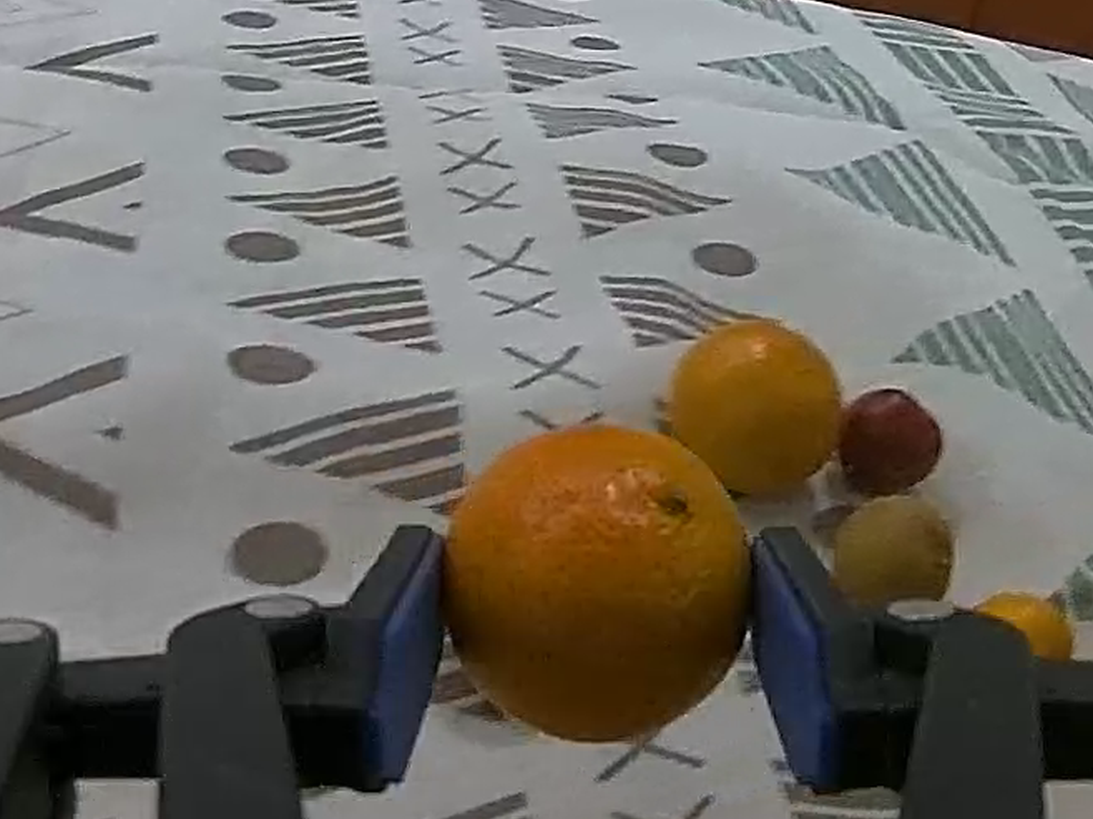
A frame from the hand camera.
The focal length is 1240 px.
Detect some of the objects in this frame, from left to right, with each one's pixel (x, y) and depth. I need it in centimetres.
brown round fruit: [887, 550]; 24.4 cm
brown round fruit: [889, 442]; 27.9 cm

